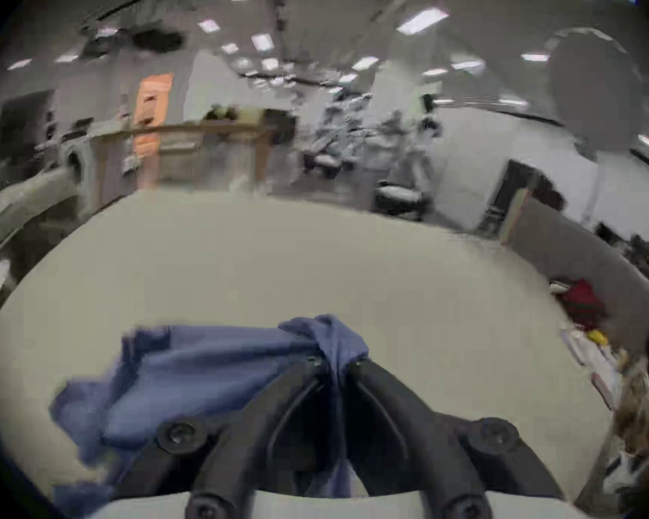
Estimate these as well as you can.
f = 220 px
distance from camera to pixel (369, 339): 0.337 metres
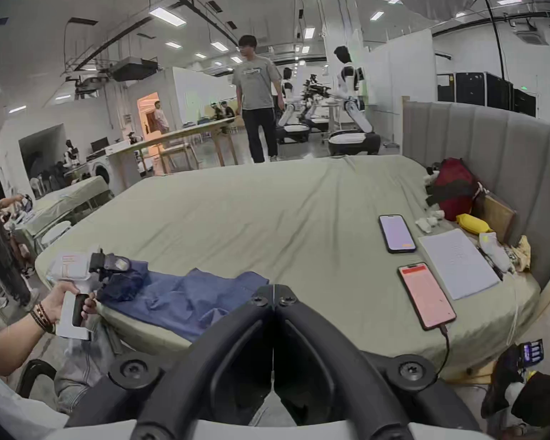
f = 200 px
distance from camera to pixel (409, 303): 0.320 metres
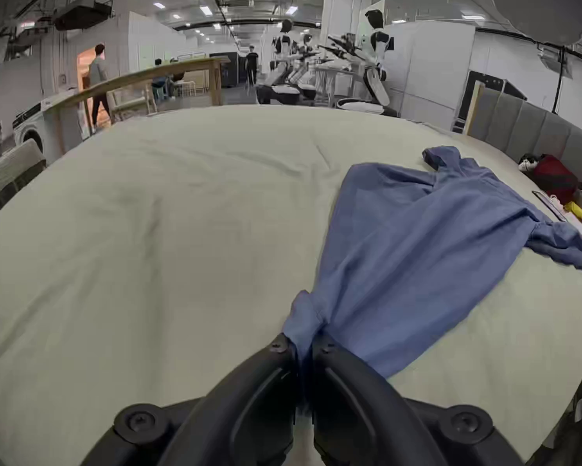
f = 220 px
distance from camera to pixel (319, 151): 0.391 metres
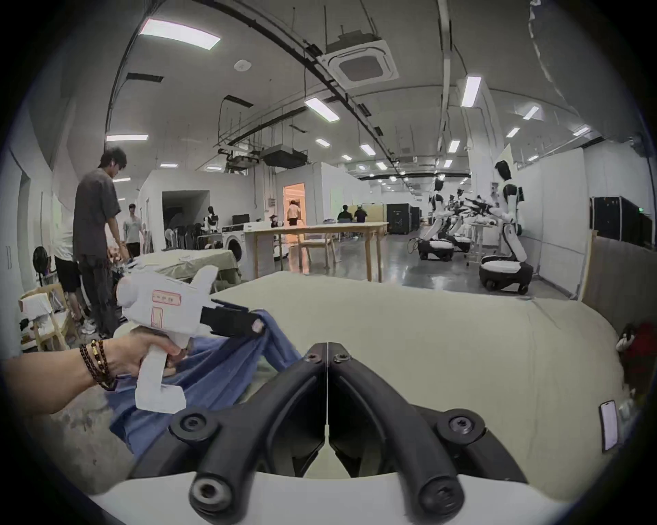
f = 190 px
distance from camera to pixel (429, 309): 0.695 metres
